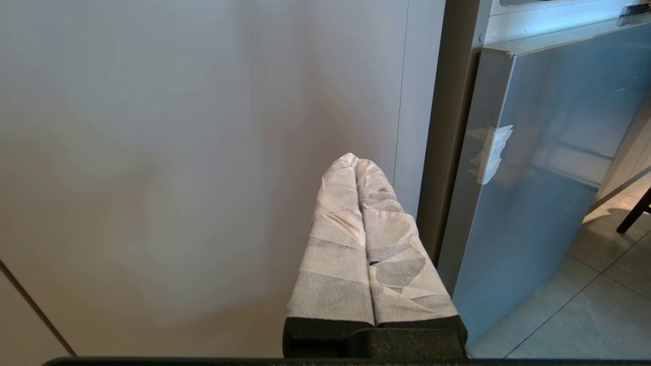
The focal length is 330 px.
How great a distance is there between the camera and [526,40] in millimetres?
487

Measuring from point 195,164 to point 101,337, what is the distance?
234 mm

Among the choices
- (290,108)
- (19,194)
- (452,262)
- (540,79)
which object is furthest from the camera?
(452,262)

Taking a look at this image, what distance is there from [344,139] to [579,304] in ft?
3.438

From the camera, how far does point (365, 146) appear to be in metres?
0.468

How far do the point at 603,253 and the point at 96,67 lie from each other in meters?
1.535

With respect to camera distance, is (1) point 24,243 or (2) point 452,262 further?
(2) point 452,262

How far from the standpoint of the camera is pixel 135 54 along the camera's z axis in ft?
0.886

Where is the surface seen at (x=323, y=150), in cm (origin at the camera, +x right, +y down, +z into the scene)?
(-0.4, -4.6, 42.8)

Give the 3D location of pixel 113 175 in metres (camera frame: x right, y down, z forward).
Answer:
(-0.197, -0.010, 0.303)

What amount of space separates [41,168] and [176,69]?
0.451 feet

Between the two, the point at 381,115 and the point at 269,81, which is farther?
the point at 381,115

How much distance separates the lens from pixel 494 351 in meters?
0.898

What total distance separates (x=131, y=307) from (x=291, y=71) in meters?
0.324

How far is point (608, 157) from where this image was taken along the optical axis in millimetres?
823

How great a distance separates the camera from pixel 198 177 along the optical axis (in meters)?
0.351

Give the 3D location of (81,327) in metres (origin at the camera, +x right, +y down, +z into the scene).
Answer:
(-0.266, 0.154, 0.354)

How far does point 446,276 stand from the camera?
669 mm

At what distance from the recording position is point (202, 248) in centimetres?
39.4

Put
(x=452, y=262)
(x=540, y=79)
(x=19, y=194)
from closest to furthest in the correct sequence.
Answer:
1. (x=19, y=194)
2. (x=540, y=79)
3. (x=452, y=262)

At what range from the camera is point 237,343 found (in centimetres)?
50.9

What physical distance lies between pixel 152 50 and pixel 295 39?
0.443ft

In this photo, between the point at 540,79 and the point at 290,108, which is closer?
the point at 290,108
